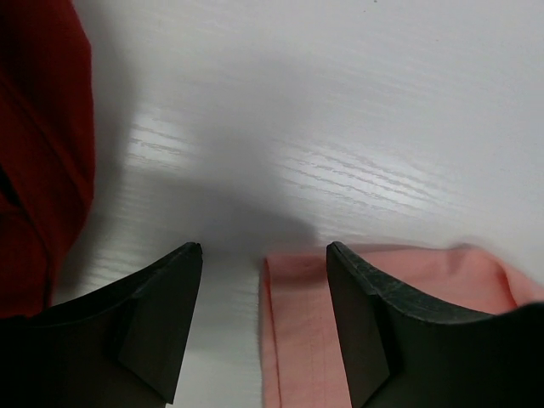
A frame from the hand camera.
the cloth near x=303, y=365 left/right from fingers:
Right by 2 cm.
